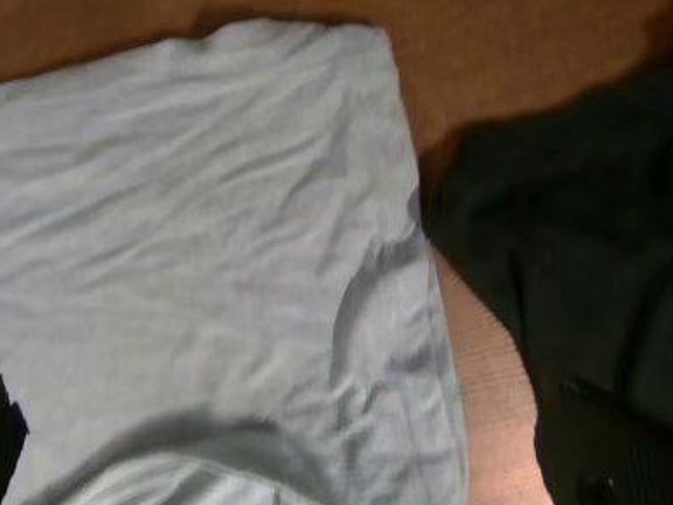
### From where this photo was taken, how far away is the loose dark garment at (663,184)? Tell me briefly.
264 mm from the camera.

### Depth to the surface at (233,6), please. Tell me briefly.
Its depth is about 252 mm.

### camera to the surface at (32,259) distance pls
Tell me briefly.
The surface at (32,259) sits about 265 mm away.

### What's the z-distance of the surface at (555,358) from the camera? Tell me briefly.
The depth is 275 mm.

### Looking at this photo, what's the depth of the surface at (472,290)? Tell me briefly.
Maybe 275 mm.

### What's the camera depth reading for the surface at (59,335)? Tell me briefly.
Maybe 271 mm.

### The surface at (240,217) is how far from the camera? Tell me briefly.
The depth is 266 mm.

